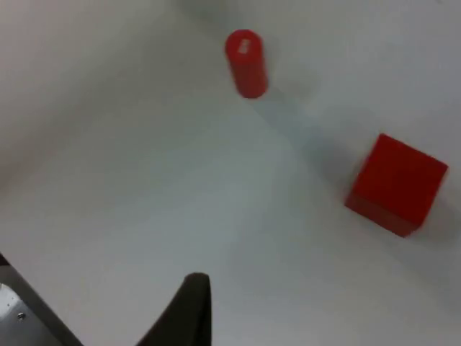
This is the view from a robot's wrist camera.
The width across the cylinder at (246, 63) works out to 2.8 cm.
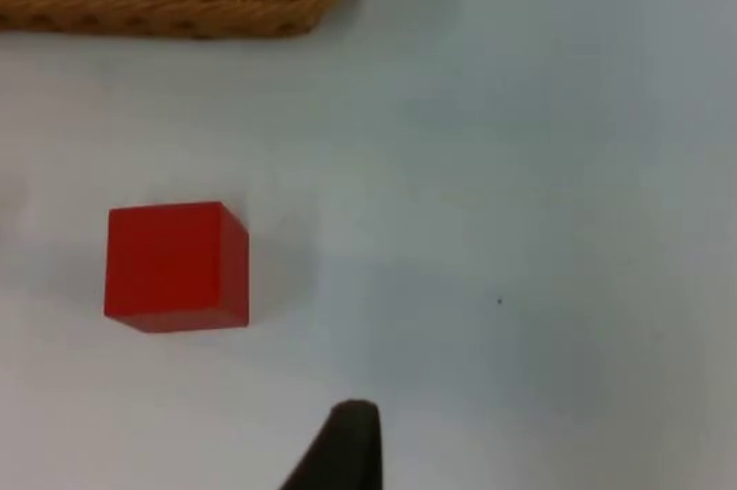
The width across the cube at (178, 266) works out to 6.4 cm.
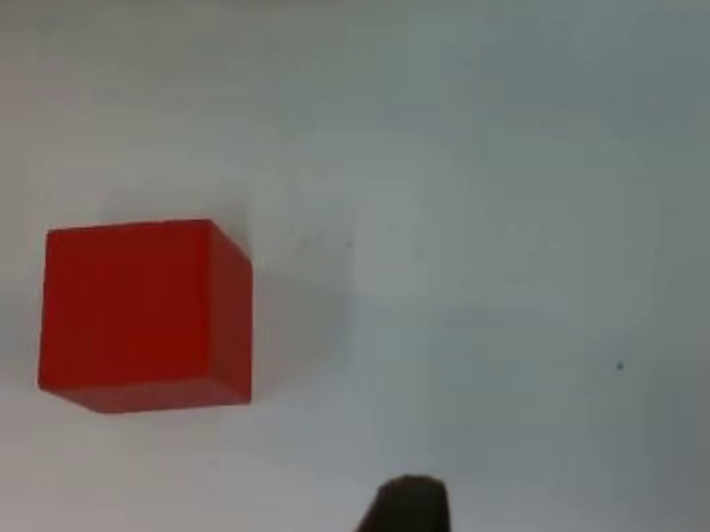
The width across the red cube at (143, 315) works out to 6.5 cm.
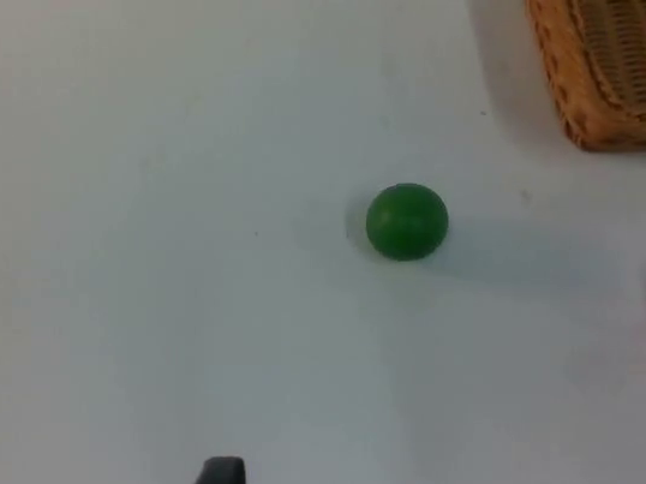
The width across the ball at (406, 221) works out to 4.4 cm.
